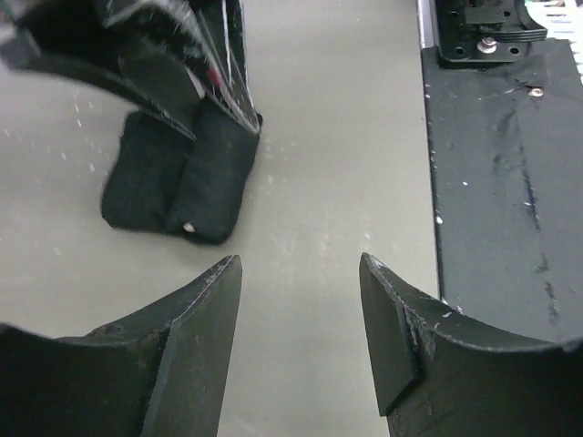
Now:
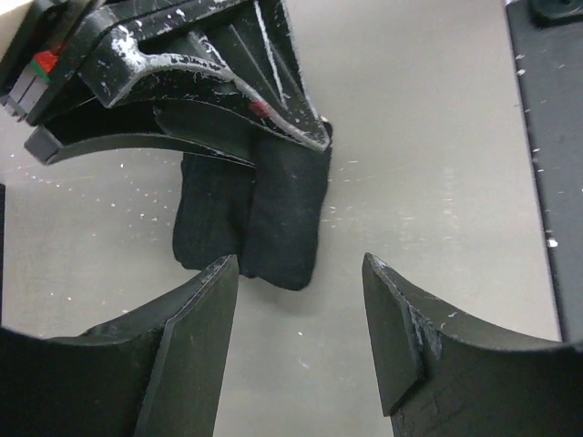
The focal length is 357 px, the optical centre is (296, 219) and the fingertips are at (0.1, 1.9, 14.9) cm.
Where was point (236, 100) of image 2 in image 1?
[198, 63]
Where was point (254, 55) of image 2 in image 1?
[214, 39]
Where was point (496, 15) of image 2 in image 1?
[413, 54]
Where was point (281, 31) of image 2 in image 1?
[236, 30]
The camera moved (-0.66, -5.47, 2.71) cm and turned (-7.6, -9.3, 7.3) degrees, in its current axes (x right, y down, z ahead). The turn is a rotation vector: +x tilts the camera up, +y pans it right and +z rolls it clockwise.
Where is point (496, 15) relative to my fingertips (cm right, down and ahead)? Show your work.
In image 1: (413, 54)
Lens distortion: small
With the camera's turn undone = (413, 54) rotated by (7.6, 9.3, -7.3) degrees = (465, -42)
Shift in y = -42 - 15 = -57 px
Pixels from centre = -42 - 219 = -261 px
Depth = (focal length × move down - pixels from centre × move ahead) / shift = (357 × (-5.47) - (-261) × 2.71) / (-57) = (-1952.79 - (-707.31)) / (-57) = -1245.48 / (-57) = 21.9 cm
Right of the camera ≈ 12.5 cm
Down from the camera ≈ -12.8 cm
From the fingertips = (right, down, depth) - fingertips = (12.5, -12.8, 21.9) - (0.1, 1.9, 14.9) = (12.4, -14.7, 7.0) cm
Between the fingers? no
